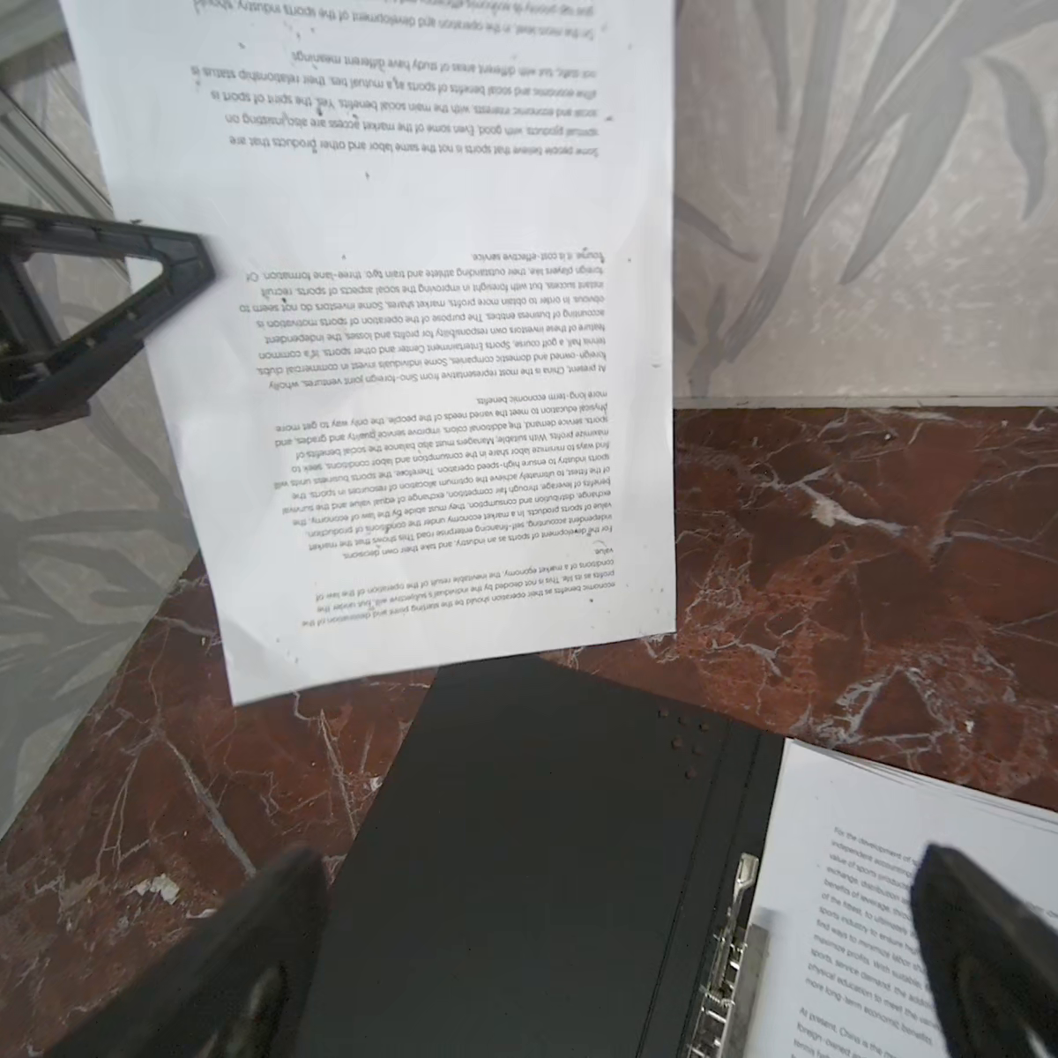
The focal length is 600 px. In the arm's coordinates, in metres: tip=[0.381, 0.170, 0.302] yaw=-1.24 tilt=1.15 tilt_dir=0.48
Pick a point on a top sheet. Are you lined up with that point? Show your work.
Top sheet: at (408, 160)
Where the gripper would land if it went straight down: (781, 975)
Gap right in the picture ≈ -0.070 m
Gap up in the picture ≈ 0.231 m
Picture right, in the arm's axes = (cos(yaw), sin(yaw)) = (cos(-1.24), sin(-1.24)) = (0.325, -0.946)
Picture up, in the arm's axes = (-sin(yaw), cos(yaw)) = (0.946, 0.325)
Move = gap right * picture right + gap up * picture up = -0.070 * (0.325, -0.946) + 0.231 * (0.946, 0.325) = (0.196, 0.141) m
New position = tip + move = (0.381, 0.170) + (0.196, 0.141) = (0.577, 0.311) m
Length of the move = sqrt(0.196^2 + 0.141^2) = 0.241 m
Lined up (within 0.02 m)? 0.241 >= 0.02, so no
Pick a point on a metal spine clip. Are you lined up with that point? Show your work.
Metal spine clip: at (737, 942)
Where the gripper would land if it went straight down: (781, 975)
Gap right in the picture ≈ -0.021 m
Gap up in the picture ≈ 0.015 m
Picture right, in the arm's axes = (cos(yaw), sin(yaw)) = (cos(-1.24), sin(-1.24)) = (0.325, -0.946)
Picture up, in the arm's axes = (-sin(yaw), cos(yaw)) = (0.946, 0.325)
Move = gap right * picture right + gap up * picture up = -0.021 * (0.325, -0.946) + 0.015 * (0.946, 0.325) = (0.007, 0.025) m
New position = tip + move = (0.381, 0.170) + (0.007, 0.025) = (0.388, 0.195) m
Length of the move = sqrt(0.007^2 + 0.025^2) = 0.026 m
Lined up (within 0.02 m)? 0.026 >= 0.02, so no
